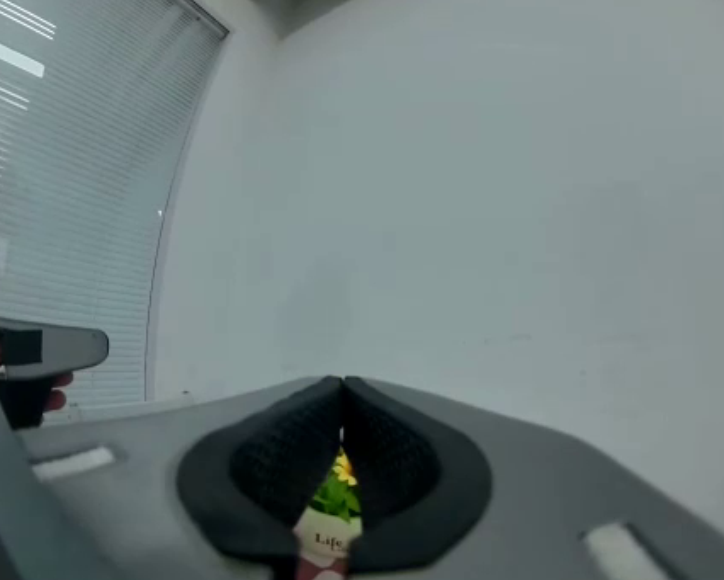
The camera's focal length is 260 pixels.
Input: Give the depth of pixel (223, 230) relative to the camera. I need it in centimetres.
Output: Roughly 82.2 centimetres.
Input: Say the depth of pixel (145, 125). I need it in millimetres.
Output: It's 541 millimetres away.
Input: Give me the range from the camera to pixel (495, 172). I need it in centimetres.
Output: I'd say 51.2 centimetres.
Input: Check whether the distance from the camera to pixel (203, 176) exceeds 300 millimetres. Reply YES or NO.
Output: YES
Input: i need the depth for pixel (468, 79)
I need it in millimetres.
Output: The camera is 542 millimetres from pixel (468, 79).
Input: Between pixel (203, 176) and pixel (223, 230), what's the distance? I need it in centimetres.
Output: I get 20.7 centimetres.
